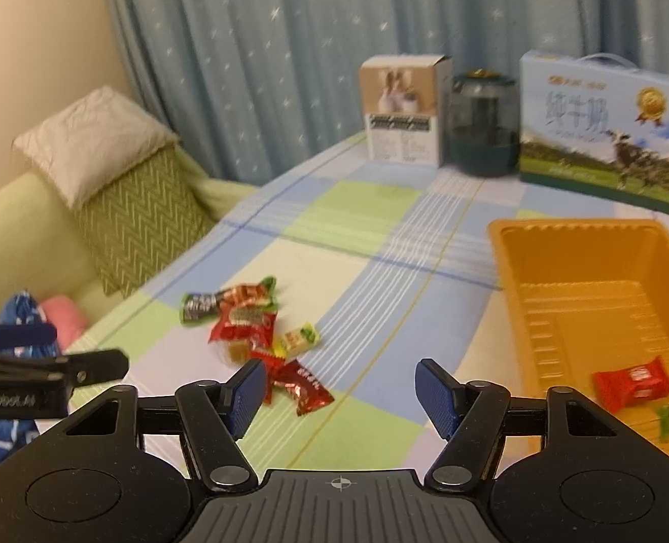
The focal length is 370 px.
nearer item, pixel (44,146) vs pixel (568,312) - Pixel (568,312).
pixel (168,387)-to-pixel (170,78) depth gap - 82.7 centimetres.
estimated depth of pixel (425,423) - 27.3 centimetres.
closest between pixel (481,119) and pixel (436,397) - Pixel (436,397).
